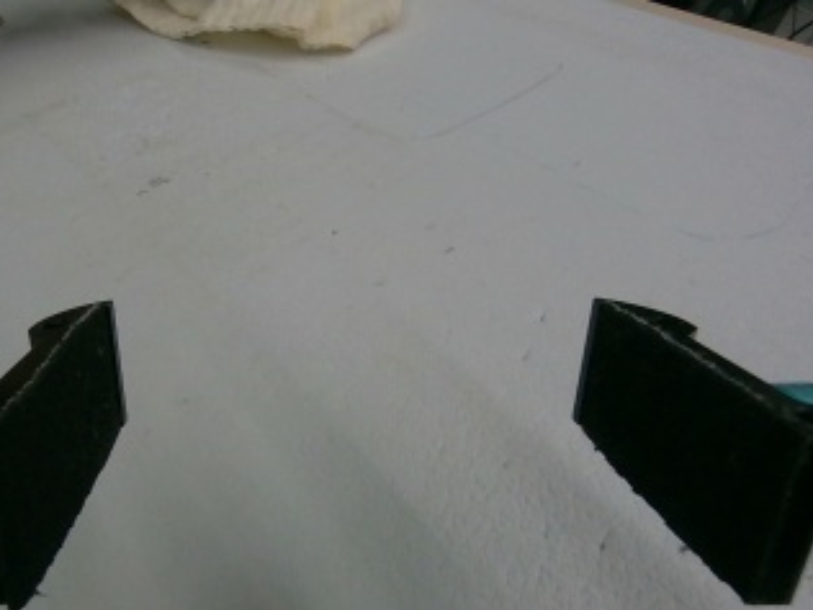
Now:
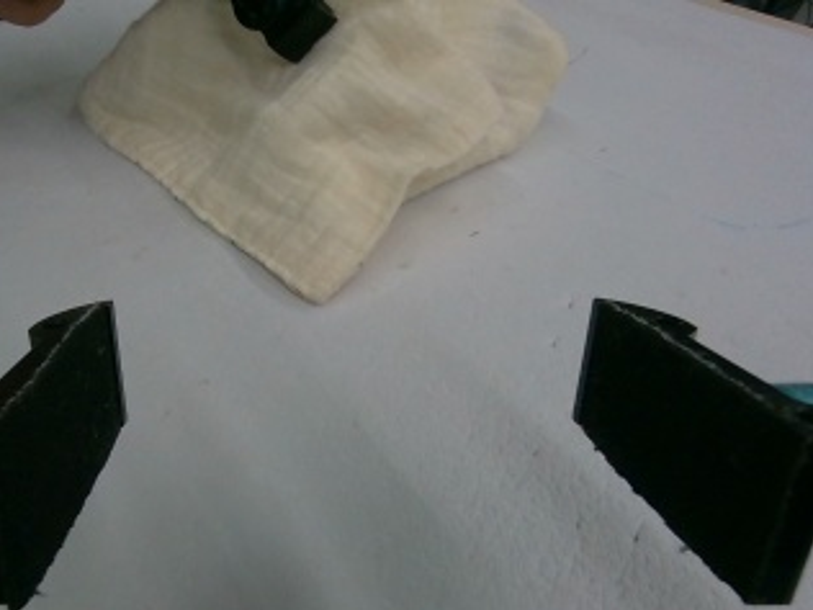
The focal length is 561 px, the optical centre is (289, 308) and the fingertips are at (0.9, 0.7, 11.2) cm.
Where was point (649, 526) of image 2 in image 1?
[618, 533]
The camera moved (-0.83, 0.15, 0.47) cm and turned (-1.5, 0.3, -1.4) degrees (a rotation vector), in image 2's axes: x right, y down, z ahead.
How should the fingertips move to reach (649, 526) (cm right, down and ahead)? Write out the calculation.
In image 1: (618, 533)
Lens distortion: small
Without the rotation = (618, 533) rotated by (1.5, -0.3, 1.4) degrees = (605, 523)
Shift in x = 605 − 649 = -44 px
Pixels from centre = 605 − 289 = 316 px
Depth = (focal length × move right − pixels from centre × move ahead) / shift = (561 × (-0.83) − 316 × 0.47) / (-44) = (-465.63 − 148.52) / (-44) = -614.15 / (-44) = 14.0 cm
Right of the camera = (x − centre x) × depth / focal length = (649 − 289) × 14.0 / 561 = 9.0 cm
Down from the camera = (y − centre y) × depth / focal length = (526 − 308) × 14.0 / 561 = 5.4 cm
From the fingertips = (right, down, depth) − fingertips = (9.0, 5.4, 14.0) − (0.9, 0.7, 11.2) = (8.1, 4.7, 2.8) cm
If I closed now, would that point be between the fingertips? no
